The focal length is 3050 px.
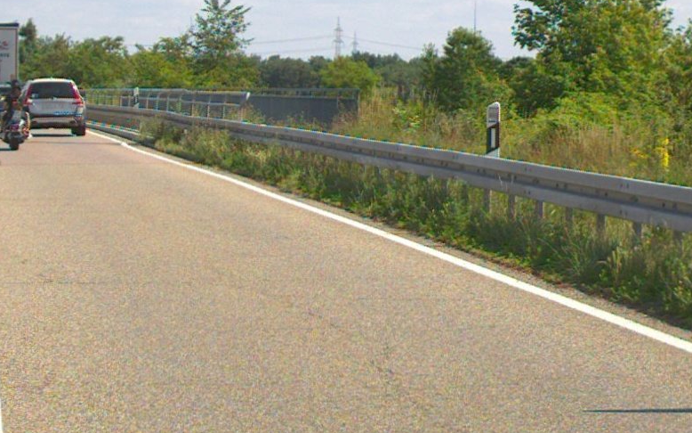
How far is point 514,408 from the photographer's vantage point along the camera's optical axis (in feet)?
46.1

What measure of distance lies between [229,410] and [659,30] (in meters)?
44.9

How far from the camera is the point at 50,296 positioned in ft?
68.2

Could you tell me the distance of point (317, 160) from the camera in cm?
4394

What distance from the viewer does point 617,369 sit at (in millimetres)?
15869

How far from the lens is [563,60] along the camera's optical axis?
186 ft

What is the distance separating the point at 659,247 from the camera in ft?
69.8

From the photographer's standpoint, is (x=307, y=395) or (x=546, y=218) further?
(x=546, y=218)

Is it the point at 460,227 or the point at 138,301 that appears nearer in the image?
the point at 138,301

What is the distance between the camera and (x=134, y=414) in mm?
13780

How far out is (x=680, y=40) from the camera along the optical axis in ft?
182

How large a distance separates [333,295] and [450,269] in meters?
3.11

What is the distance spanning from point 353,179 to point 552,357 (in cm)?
2186

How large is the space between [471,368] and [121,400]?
235 cm

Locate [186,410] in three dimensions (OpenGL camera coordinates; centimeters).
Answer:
(-73, -88, -1393)

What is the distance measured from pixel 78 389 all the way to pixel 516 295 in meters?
6.51

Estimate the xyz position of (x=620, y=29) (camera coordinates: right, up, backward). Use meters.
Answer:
(5.15, 3.47, -57.24)

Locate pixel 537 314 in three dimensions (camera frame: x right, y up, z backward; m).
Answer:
(1.22, -0.62, -19.45)

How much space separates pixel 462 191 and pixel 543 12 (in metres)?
28.6

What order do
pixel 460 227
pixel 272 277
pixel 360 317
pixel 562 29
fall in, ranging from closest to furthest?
pixel 360 317 → pixel 272 277 → pixel 460 227 → pixel 562 29

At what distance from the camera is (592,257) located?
22674mm

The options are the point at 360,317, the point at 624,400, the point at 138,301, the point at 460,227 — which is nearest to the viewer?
the point at 624,400

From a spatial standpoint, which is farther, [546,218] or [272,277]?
[546,218]
